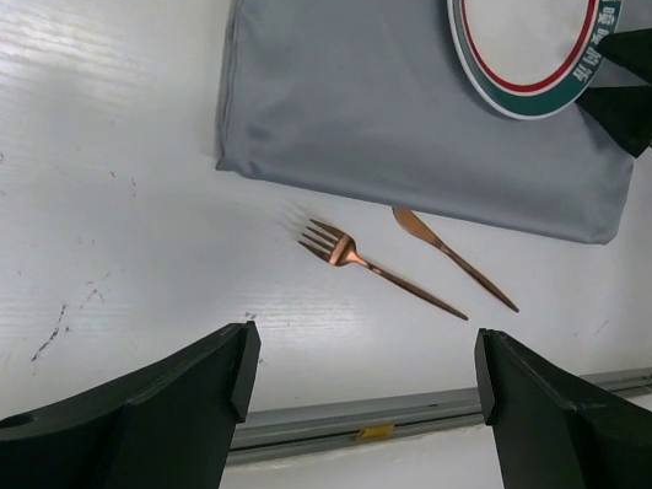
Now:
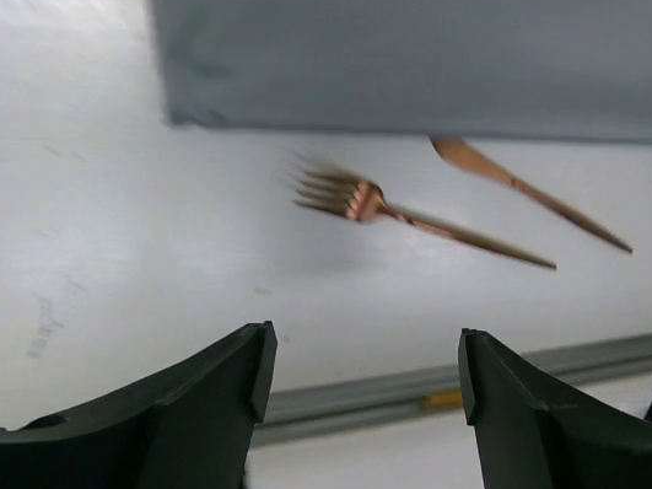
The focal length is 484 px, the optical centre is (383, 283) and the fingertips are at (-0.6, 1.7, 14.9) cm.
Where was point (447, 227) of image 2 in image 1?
[396, 277]
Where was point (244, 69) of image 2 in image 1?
[281, 138]
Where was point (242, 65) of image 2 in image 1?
[279, 135]
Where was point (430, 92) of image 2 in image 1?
[398, 175]
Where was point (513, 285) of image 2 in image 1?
[437, 330]
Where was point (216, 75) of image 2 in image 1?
[261, 136]
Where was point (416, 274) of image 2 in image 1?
[370, 314]
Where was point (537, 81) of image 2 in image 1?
[463, 178]
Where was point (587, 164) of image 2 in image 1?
[490, 241]
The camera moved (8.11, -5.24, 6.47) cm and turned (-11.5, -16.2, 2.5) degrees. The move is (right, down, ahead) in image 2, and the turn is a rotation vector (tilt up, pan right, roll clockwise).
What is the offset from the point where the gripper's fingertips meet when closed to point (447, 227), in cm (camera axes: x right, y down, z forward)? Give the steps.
Match in image 1: (396, 277)
Lens distortion: small
With the camera's turn undone = (396, 277) rotated by (11.5, 16.2, -2.5) degrees = (538, 171)
Shift in x = 538 - 447 = 91 px
Pixels from centre = 538 - 383 = 155 px
Depth = (focal length * move right - pixels from centre * move ahead) / shift = (484 * 8.11 - 155 * 6.47) / 91 = (3925.24 - 1002.85) / 91 = 2922.39 / 91 = 32.1 cm
Right of the camera = (x - centre x) * depth / focal length = (447 - 383) * 32.1 / 484 = 4.2 cm
Down from the camera = (y - centre y) * depth / focal length = (227 - 283) * 32.1 / 484 = -3.7 cm
From the fingertips = (right, down, depth) - fingertips = (4.2, -3.7, 32.1) - (-0.6, 1.7, 14.9) = (4.8, -5.4, 17.2) cm
Between the fingers? no
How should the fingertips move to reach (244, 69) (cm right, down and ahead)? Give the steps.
Match in image 1: (281, 138)
Lens distortion: small
With the camera's turn undone = (281, 138) rotated by (11.5, 16.2, -2.5) degrees = (408, 30)
Shift in x = 408 - 244 = 164 px
Pixels from centre = 408 - 383 = 25 px
Depth = (focal length * move right - pixels from centre * move ahead) / shift = (484 * 8.11 - 25 * 6.47) / 164 = (3925.24 - 161.75) / 164 = 3763.49 / 164 = 22.9 cm
Right of the camera = (x - centre x) * depth / focal length = (244 - 383) * 22.9 / 484 = -6.6 cm
Down from the camera = (y - centre y) * depth / focal length = (69 - 283) * 22.9 / 484 = -10.1 cm
From the fingertips = (right, down, depth) - fingertips = (-6.6, -10.1, 22.9) - (-0.6, 1.7, 14.9) = (-6.0, -11.8, 8.0) cm
Between the fingers? no
